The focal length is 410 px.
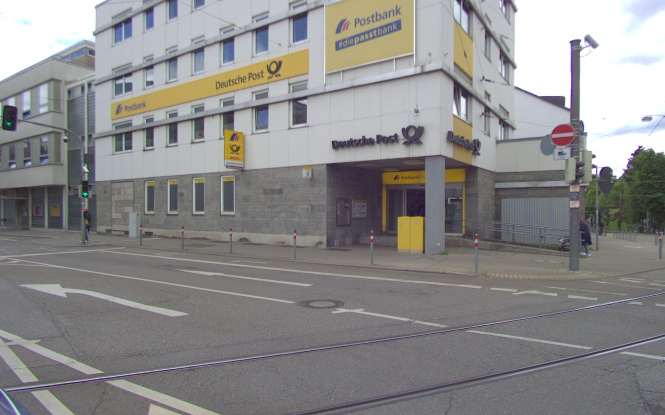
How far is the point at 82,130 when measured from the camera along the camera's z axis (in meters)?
31.1

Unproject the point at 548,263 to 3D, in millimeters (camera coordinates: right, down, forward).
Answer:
(6416, 1621, 11946)

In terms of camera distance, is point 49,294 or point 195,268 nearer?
point 49,294

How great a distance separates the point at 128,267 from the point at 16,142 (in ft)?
108

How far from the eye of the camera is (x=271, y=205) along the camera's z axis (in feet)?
60.9

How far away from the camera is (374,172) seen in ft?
65.9

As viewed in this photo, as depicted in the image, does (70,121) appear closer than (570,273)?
No

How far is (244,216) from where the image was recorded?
19.5m

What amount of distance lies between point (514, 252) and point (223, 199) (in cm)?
1362

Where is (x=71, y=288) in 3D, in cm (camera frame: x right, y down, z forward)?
(-517, 156, 812)

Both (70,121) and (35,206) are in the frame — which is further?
(35,206)

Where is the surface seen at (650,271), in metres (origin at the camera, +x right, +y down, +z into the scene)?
(8.65, 1.69, 10.92)

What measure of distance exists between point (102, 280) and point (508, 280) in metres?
9.07

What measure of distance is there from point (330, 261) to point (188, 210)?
1221 centimetres

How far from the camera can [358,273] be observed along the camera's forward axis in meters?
10.4

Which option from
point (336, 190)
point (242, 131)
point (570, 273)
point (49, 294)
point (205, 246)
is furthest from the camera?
point (242, 131)

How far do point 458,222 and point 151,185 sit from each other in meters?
17.6

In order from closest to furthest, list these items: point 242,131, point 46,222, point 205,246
point 205,246 < point 242,131 < point 46,222

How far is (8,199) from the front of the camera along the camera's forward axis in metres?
35.5

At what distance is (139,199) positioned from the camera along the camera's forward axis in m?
24.8

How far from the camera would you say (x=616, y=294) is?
7513 mm

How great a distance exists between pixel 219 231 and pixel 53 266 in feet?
29.9

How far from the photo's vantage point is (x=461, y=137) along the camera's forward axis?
1517 cm
